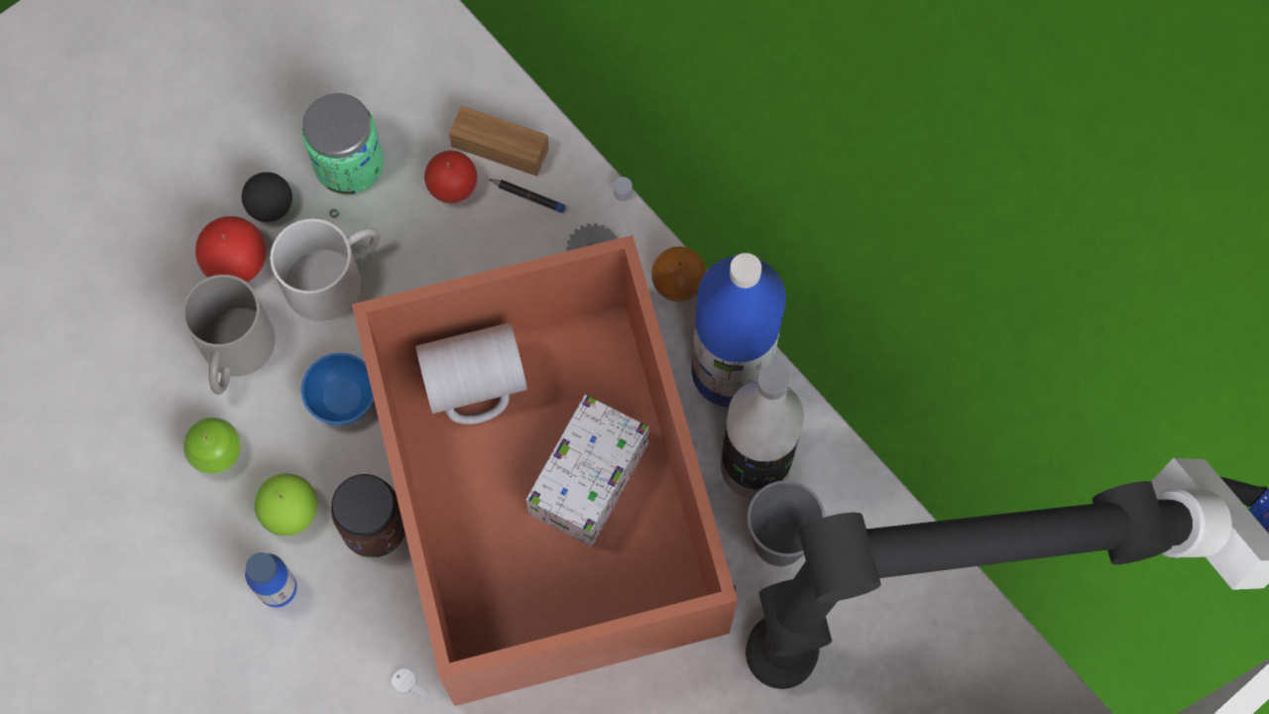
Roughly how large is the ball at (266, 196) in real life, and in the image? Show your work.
Real size: about 5.5 cm
Edges: (266, 172), (266, 221)
Size in pixels = 221 - 172 = 49 px
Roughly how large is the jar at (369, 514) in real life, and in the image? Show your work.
Real size: about 6.8 cm
Edges: (334, 523), (399, 508)
Size in pixels = sqrt((399 - 334)^2 + (523 - 508)^2) = 67 px
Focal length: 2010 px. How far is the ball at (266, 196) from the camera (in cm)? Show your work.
Distance from the camera = focal length * real size / size in pixels = 2010 * 5.5 / 49 = 225.6 cm
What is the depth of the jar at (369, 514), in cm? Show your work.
Distance from the camera = focal length * real size / size in pixels = 2010 * 6.8 / 67 = 204.0 cm
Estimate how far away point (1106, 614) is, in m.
2.77
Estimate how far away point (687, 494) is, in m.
2.07
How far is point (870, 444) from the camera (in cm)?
284.8
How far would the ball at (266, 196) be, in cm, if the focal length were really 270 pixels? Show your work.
Distance from the camera = focal length * real size / size in pixels = 270 * 5.5 / 49 = 30.3 cm
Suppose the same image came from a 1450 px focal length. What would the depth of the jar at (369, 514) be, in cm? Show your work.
Distance from the camera = focal length * real size / size in pixels = 1450 * 6.8 / 67 = 147.2 cm
